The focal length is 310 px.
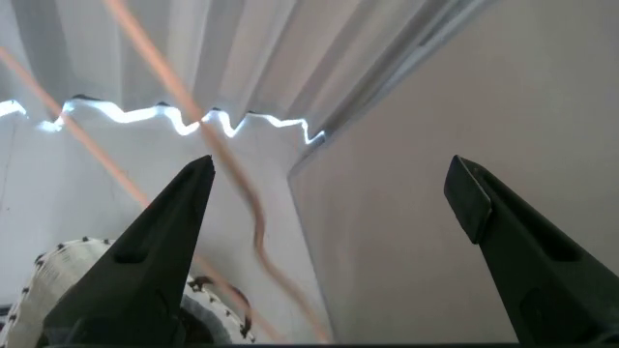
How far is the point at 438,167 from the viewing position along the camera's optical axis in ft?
2.702

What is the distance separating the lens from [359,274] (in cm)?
104.2

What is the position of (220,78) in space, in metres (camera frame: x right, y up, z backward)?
(-0.304, 0.341, -1.099)

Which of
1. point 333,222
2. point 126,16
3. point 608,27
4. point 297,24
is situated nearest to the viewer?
point 608,27

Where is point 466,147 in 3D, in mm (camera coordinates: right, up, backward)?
(392, 70, -765)

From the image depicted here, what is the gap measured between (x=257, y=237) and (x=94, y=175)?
582 millimetres

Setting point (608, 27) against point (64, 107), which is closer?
point (608, 27)

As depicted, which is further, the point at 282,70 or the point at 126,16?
the point at 282,70

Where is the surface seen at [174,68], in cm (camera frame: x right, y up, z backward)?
(-42.8, 35.0, -101.1)

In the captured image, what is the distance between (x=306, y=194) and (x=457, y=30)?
77.0cm

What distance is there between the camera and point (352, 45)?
3.581 feet

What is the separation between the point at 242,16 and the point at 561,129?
2.700 feet

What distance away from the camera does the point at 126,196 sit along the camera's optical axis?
1.024 m

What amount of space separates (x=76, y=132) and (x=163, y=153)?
10.84 inches

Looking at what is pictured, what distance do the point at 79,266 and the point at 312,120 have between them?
3.545 feet

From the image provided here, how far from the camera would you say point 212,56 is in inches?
38.09

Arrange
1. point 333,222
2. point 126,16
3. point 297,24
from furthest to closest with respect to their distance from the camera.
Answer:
point 333,222 → point 297,24 → point 126,16

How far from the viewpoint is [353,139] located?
108.8 cm

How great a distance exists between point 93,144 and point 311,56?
31.55 inches

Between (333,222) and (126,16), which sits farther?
(333,222)

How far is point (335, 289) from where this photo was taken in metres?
1.129

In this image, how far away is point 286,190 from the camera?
4.376ft

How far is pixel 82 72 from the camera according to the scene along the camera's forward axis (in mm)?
947
